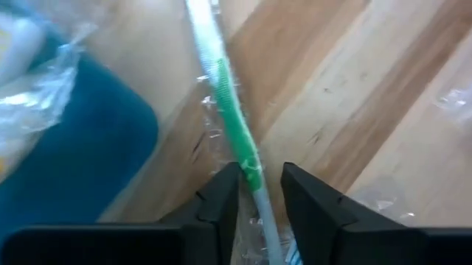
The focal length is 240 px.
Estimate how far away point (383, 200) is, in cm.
10.3
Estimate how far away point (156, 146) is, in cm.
11.3
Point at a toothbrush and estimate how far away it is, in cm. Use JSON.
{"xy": [207, 33], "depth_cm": 10.5}
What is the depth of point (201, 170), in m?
0.111
